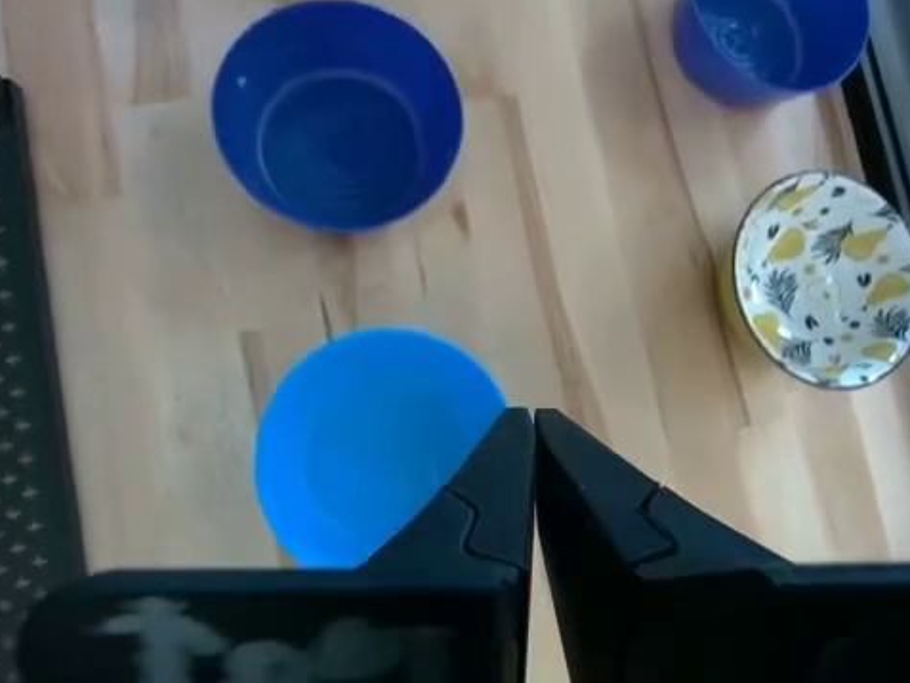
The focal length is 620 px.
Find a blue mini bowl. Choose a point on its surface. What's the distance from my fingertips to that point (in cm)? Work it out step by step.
Where the fingertips would meet: at (546, 443), depth ≈ 10.9 cm
Blue mini bowl: at (767, 50), depth ≈ 40.6 cm
Forward = object depth − fingertip depth = 40.6 − 10.9 = 29.7 cm
Right of the fingertips ≈ 17.5 cm
Down from the fingertips ≈ -20.8 cm
Total distance = √(forward² + right² + down²) = √(29.7² + 17.5² + (-20.8)²) = 40.3 cm
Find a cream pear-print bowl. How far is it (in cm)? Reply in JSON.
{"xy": [827, 290], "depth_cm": 37.9}
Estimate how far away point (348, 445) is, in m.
0.32
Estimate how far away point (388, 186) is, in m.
0.34
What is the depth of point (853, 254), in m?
0.37
